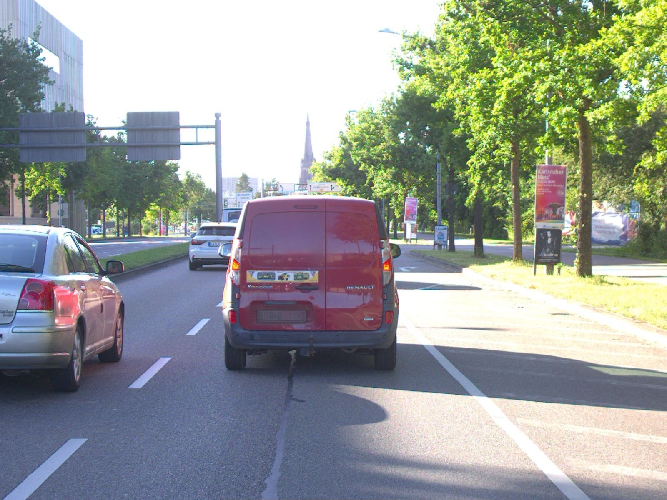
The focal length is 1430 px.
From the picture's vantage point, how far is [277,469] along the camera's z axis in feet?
29.2

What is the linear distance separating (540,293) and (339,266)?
16.4 metres

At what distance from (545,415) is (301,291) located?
3.05 metres

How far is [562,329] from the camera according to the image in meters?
20.3

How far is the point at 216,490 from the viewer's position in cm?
806

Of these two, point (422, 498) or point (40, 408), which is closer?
point (422, 498)

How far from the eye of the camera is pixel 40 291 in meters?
11.2

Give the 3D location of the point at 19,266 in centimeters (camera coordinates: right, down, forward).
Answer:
(-257, 13, 1167)

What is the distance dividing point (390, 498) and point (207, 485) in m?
1.13

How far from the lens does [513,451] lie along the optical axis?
377 inches

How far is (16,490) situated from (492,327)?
1288 centimetres

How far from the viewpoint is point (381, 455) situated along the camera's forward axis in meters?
9.40

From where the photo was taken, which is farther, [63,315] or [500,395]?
[500,395]

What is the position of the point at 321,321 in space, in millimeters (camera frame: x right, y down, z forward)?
(-112, 663, 13428)

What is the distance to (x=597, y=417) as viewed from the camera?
11374mm

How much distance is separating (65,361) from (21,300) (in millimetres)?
642

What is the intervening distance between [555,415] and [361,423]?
162 centimetres

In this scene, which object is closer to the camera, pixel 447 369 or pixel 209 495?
pixel 209 495

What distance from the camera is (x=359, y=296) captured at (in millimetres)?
13495

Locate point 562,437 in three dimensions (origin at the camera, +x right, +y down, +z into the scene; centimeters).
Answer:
(163, 133, 1022)

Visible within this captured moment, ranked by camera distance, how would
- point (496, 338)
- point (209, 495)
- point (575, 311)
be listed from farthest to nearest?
point (575, 311) → point (496, 338) → point (209, 495)

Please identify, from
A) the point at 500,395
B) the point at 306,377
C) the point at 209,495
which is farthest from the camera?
the point at 306,377

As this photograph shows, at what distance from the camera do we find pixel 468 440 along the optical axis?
10.1 meters
